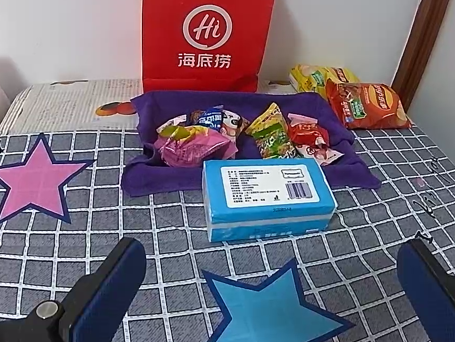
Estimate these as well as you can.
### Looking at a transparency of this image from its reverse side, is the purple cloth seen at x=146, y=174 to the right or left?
right

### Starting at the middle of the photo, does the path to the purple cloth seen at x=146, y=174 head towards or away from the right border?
away from

